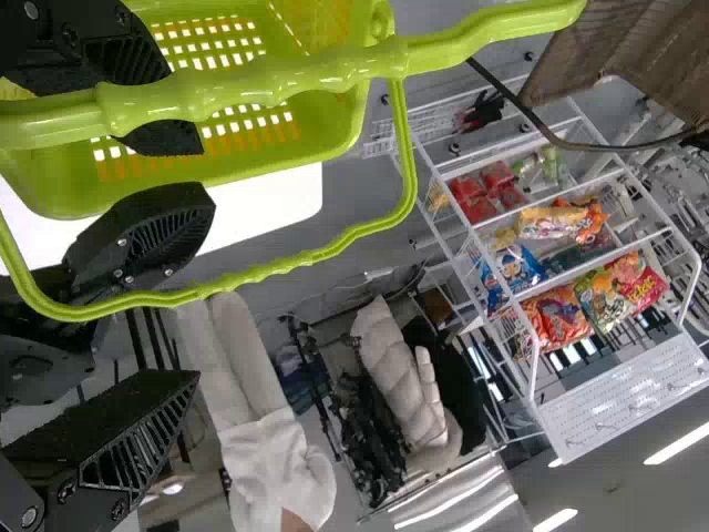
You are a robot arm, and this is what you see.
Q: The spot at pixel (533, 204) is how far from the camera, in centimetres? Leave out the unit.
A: 153.9
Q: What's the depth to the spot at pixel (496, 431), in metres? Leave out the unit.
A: 3.808
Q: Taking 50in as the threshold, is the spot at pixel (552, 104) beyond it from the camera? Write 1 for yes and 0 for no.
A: 1
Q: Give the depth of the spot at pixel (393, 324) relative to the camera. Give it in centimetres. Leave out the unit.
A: 341.3
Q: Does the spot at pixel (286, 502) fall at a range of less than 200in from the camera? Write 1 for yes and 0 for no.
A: 1
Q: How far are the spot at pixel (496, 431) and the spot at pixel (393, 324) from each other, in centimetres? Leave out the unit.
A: 143.6
